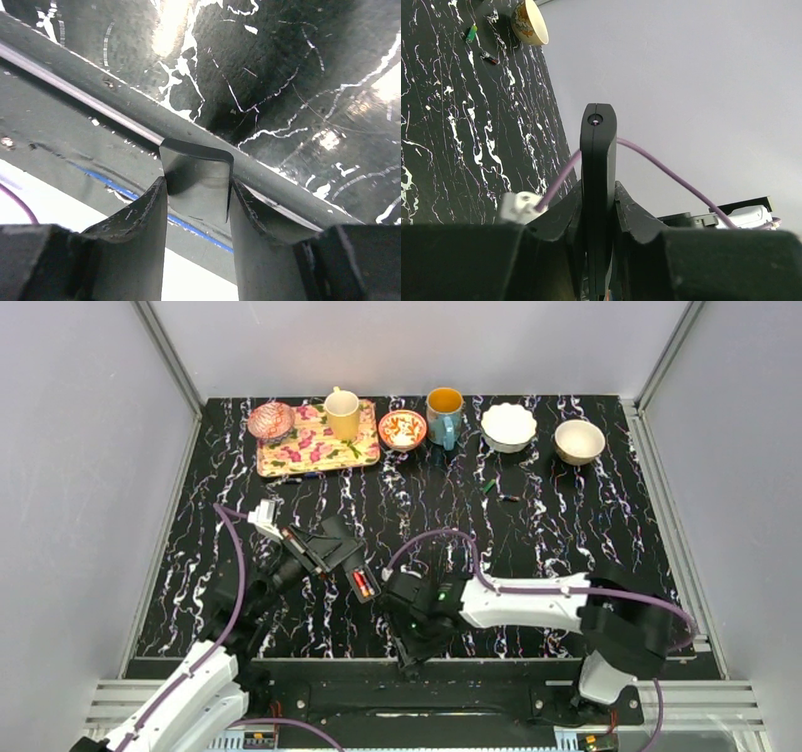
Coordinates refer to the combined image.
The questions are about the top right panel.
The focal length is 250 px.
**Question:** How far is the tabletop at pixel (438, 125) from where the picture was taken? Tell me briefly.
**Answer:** Estimated at 0.32 m.

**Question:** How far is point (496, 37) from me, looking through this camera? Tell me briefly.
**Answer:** Close to 0.53 m.

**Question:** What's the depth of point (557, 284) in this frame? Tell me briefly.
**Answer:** 0.06 m or so.

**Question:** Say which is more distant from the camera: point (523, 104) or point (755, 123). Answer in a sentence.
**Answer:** My answer is point (755, 123).

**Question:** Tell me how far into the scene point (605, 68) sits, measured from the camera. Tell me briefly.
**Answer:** Around 0.83 m.

